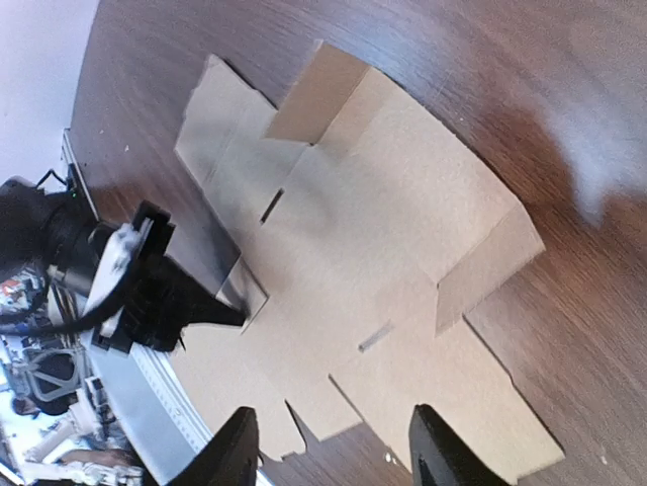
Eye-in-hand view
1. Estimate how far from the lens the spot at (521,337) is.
14.2 centimeters
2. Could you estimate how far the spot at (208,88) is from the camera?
25.7 centimeters
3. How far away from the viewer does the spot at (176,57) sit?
28.4 centimeters
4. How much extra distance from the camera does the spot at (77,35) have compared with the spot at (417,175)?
27.1 centimeters
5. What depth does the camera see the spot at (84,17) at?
42.2 centimeters
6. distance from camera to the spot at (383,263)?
18.5 centimeters
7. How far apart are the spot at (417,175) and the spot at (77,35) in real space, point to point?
67.2 centimeters
